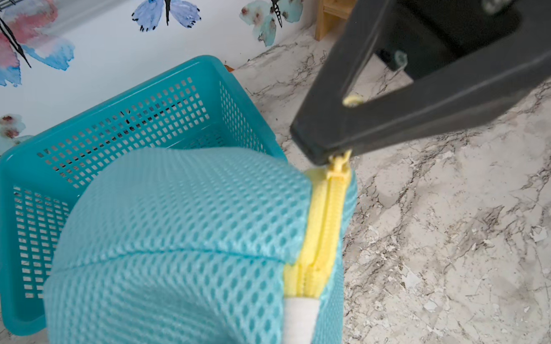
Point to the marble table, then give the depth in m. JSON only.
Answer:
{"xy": [482, 244], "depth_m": 0.373}

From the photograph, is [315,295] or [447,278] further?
[447,278]

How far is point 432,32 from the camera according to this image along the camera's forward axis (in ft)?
0.321

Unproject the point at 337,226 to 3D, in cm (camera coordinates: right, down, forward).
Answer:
(1.7, 1.4, 7.6)

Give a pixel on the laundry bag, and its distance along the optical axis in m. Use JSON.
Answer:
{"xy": [171, 269], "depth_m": 0.077}

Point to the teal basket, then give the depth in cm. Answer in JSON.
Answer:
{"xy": [119, 123], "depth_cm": 45.5}

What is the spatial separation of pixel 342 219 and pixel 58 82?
539 mm

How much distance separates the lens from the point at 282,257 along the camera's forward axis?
0.231 feet

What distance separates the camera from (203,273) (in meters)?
0.073

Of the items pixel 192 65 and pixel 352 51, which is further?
pixel 192 65

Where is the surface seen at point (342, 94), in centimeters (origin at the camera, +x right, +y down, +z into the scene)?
(2.0, -2.1, 8.3)

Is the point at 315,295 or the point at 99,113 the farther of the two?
the point at 99,113

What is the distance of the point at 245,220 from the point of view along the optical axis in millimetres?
77

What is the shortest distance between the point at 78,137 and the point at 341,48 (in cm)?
47.1

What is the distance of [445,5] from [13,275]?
44.9 cm

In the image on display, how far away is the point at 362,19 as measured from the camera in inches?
3.31

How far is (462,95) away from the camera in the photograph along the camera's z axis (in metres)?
0.076

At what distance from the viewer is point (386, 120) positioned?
7.9 centimetres

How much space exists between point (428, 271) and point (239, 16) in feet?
1.707

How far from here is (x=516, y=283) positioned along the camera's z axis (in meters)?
0.344
